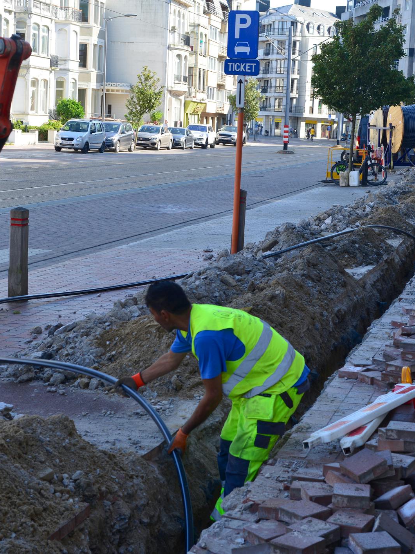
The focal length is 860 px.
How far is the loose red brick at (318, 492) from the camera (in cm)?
425.4
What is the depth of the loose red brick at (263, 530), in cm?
394.1
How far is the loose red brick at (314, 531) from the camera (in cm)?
392.4
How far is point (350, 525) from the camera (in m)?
3.982
